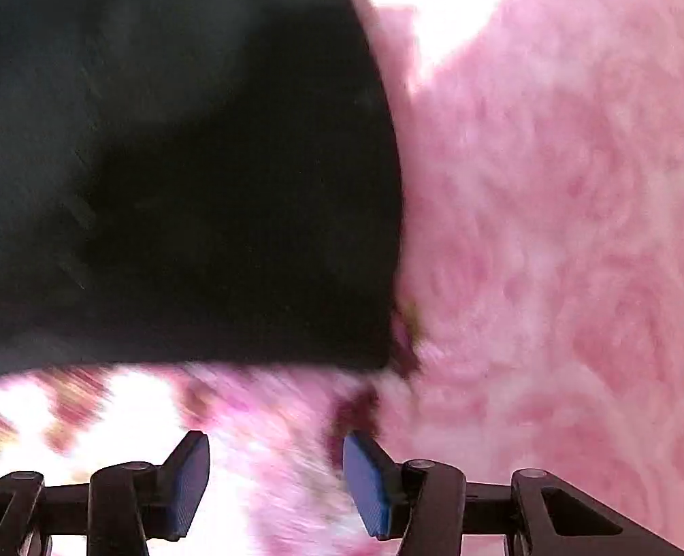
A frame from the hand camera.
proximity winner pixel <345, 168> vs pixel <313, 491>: pixel <313, 491>
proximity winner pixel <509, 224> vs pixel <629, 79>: pixel <509, 224>
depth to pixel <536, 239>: 312 millimetres
